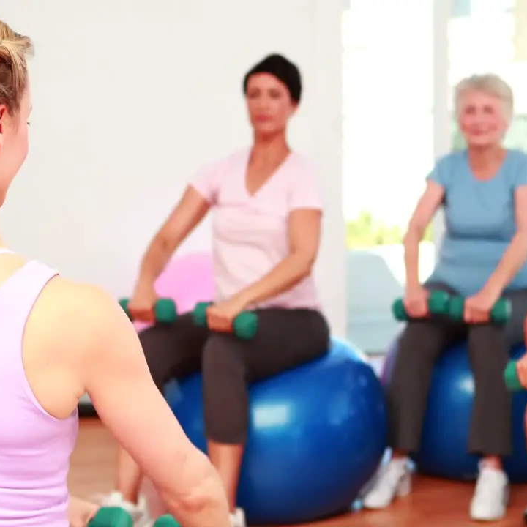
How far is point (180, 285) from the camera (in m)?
3.629
